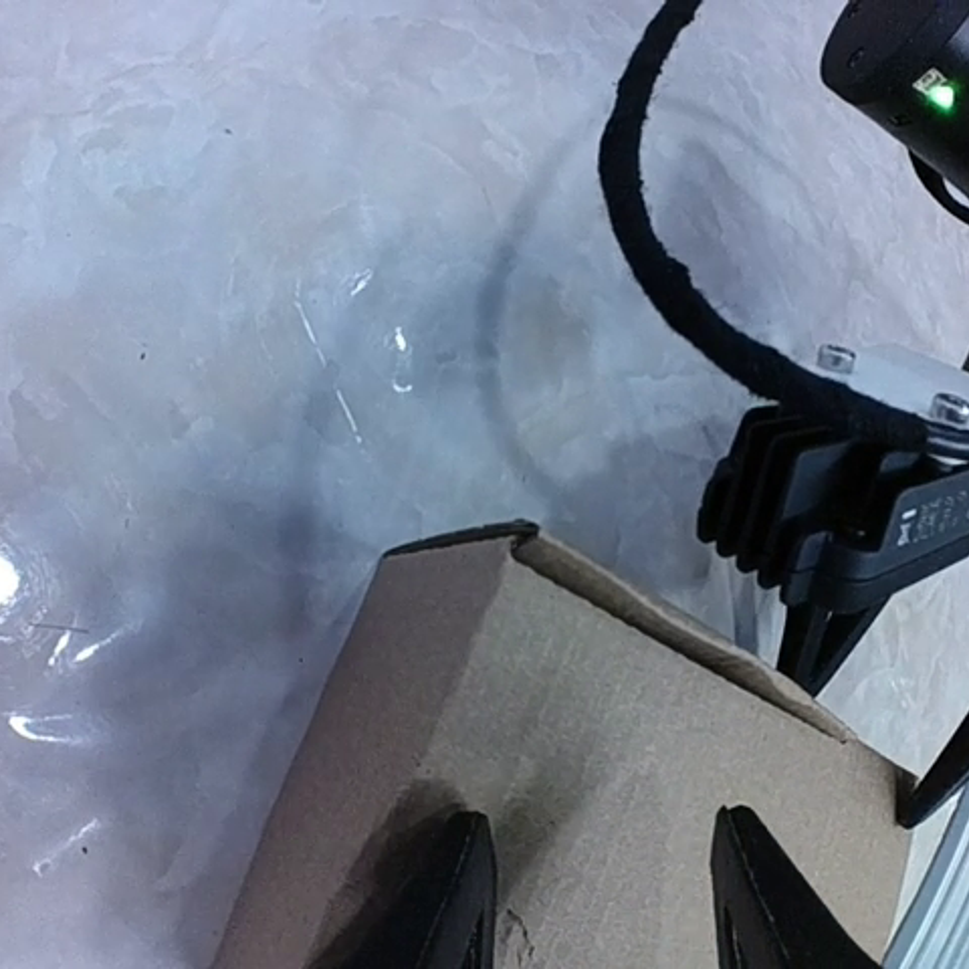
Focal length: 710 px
**Sighting down the gripper, is the brown cardboard box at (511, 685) within 1 cm of that line?**
no

**Checking: how far is the brown cardboard box from my camera right now?**
roughly 10.1 cm

